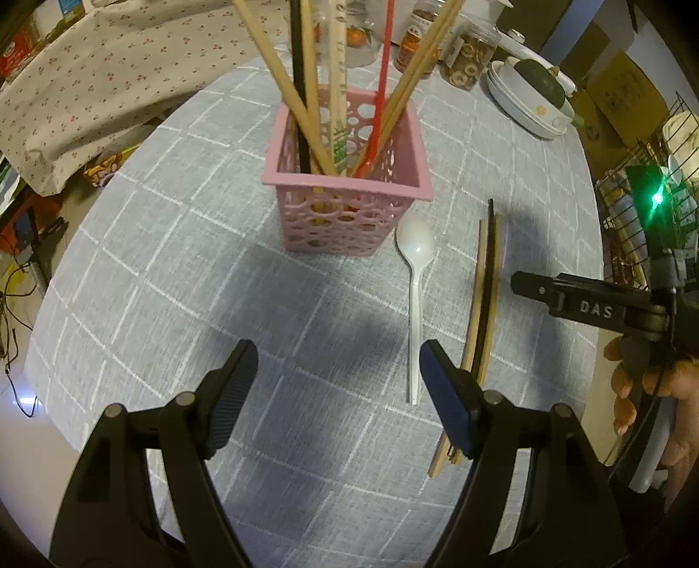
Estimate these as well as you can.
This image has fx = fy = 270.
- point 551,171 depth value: 0.290 m.
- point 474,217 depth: 0.237 m.
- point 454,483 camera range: 0.162 m.
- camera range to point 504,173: 0.266 m.
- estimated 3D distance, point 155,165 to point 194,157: 0.045 m.
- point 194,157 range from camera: 0.214 m.
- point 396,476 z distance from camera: 0.162 m.
